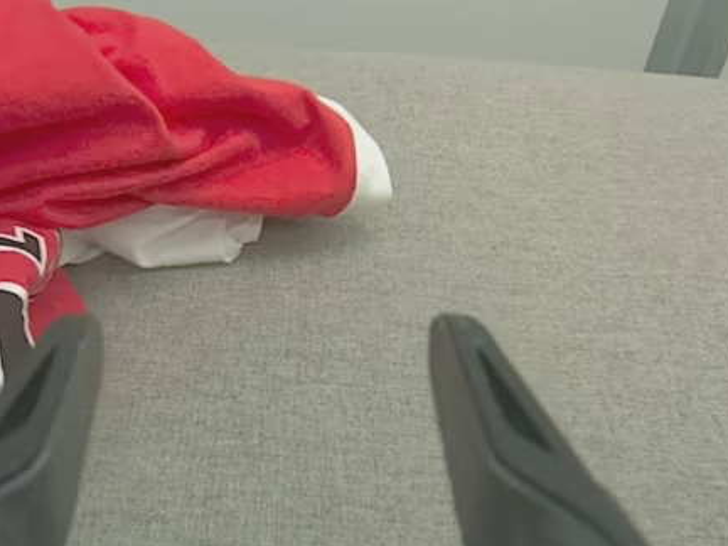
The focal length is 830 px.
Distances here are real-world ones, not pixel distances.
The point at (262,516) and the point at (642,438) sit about 0.118 meters from each other.
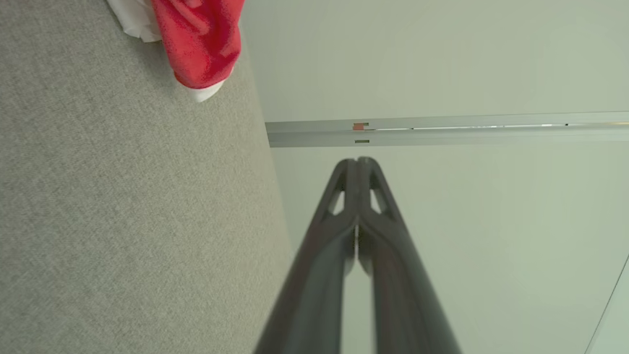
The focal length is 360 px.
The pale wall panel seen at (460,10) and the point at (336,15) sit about 0.239 meters from each other.
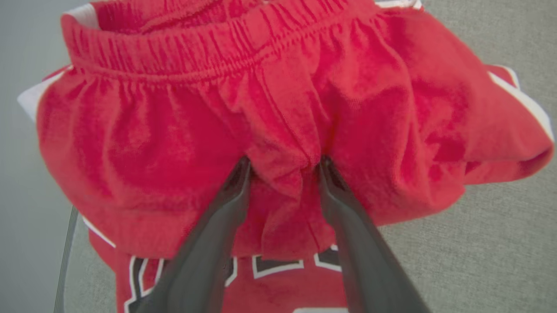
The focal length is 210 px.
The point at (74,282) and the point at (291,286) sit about 0.194 meters from each other.
